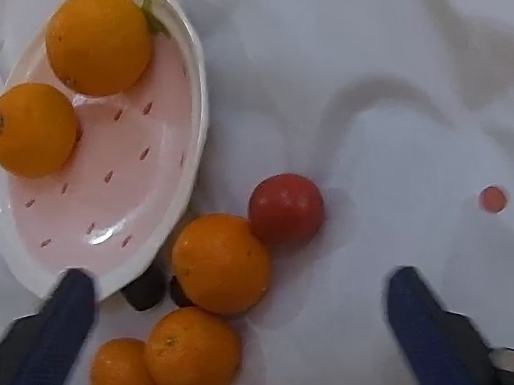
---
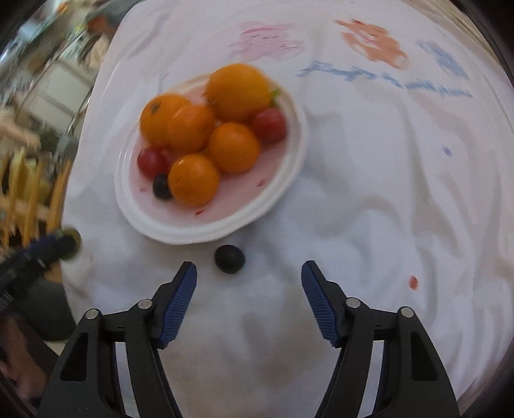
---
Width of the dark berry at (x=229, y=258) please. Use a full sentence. To grasp the dark berry at (x=229, y=258), the gripper must open about 2.4 centimeters.
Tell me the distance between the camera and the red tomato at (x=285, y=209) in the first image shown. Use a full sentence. The depth at the red tomato at (x=285, y=209) in the first image shown is 16.6 centimeters.
